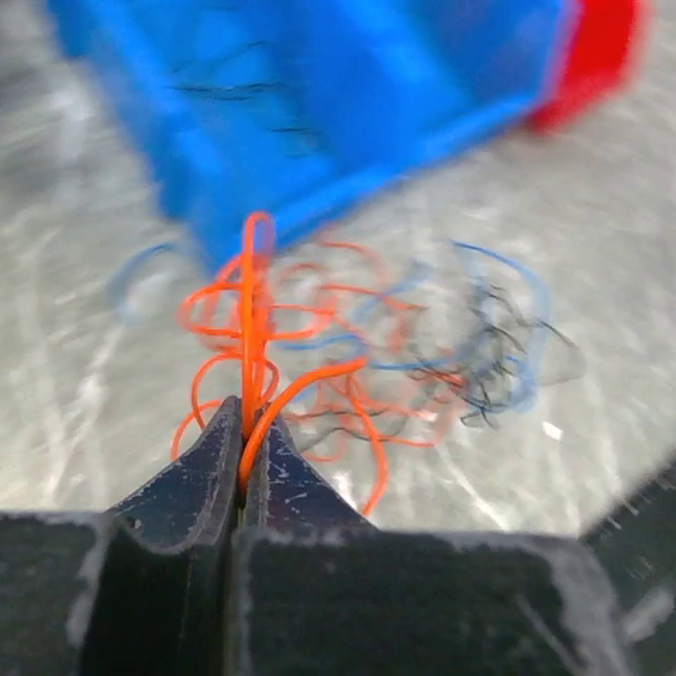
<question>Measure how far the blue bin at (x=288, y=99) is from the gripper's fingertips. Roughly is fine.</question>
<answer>368 mm</answer>
